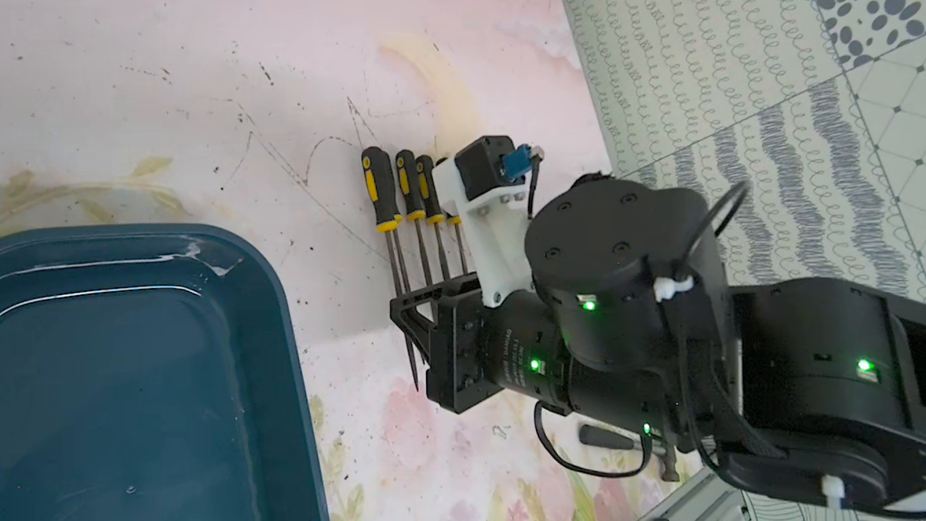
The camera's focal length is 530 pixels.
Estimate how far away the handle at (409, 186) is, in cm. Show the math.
Actual size ≈ 6.0 cm
Edges: (402, 151), (416, 219)
Apparent size = sqrt((416 - 402)^2 + (219 - 151)^2) = 69 px
Distance from the camera = focal length * actual size / apparent size = 530 * 6.0 / 69 = 46.1 cm
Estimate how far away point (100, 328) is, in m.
0.308
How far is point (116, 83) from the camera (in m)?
0.355
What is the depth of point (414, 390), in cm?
43.8
